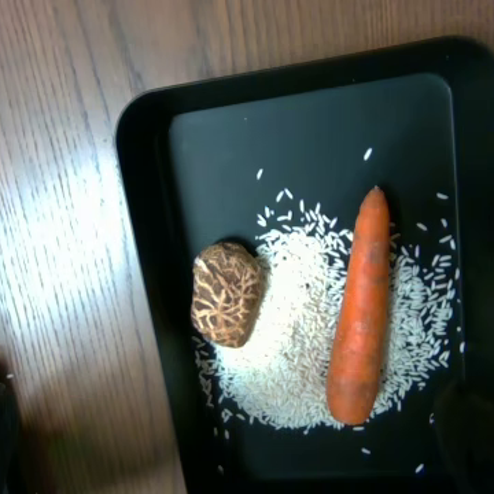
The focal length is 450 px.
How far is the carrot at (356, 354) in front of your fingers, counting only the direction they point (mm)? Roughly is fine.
127 millimeters.
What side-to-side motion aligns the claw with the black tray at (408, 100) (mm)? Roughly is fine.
Right 97 millimeters.
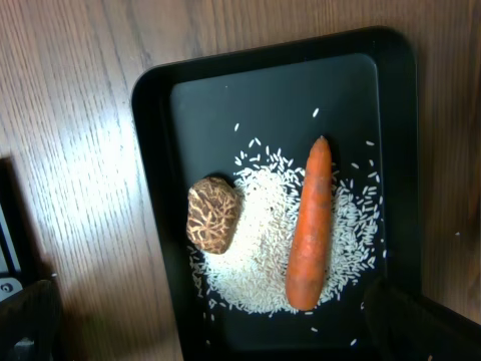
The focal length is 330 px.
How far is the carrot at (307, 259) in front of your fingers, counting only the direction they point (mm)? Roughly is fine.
127 millimeters.
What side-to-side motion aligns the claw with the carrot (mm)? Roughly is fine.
Right 73 millimeters.
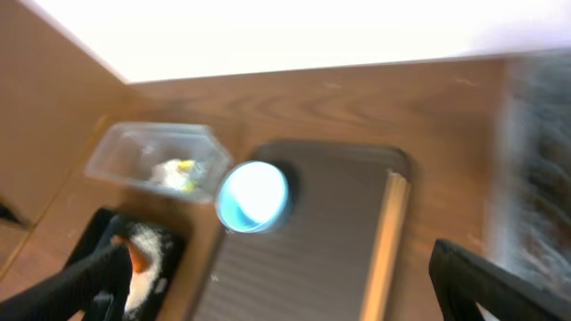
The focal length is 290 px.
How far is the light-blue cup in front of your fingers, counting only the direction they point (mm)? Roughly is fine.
369 millimeters.
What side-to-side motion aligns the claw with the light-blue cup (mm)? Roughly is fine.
Left 52 millimeters.
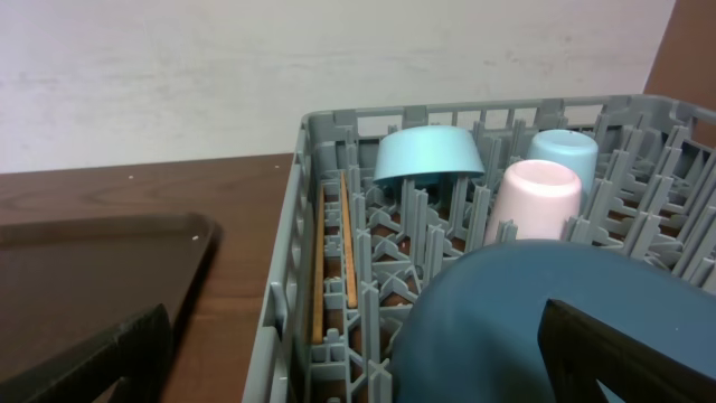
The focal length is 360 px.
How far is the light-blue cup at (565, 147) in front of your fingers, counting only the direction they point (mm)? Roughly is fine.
248 millimeters.
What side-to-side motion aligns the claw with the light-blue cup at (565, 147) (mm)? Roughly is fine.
Right 190 millimeters.
